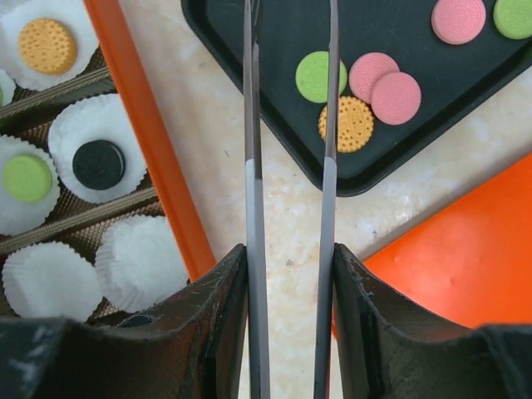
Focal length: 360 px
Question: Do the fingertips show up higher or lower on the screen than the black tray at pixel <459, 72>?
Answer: Lower

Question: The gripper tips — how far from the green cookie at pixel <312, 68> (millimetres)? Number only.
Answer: 217

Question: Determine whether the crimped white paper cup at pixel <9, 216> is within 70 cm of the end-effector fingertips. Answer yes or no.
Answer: Yes

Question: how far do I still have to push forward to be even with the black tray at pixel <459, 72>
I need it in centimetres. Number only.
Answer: 21

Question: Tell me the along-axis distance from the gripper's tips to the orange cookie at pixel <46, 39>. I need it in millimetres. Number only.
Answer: 236

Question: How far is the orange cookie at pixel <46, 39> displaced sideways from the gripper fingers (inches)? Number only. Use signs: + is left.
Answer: 9

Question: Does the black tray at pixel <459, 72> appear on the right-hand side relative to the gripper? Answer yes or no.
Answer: Yes

